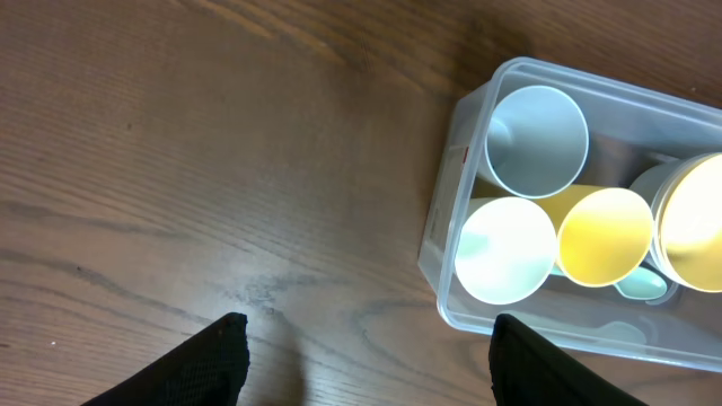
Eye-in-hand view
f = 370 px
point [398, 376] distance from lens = 0.357 meters
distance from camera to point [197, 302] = 0.322 meters
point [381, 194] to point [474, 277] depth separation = 0.076 meters
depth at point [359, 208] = 0.331 meters
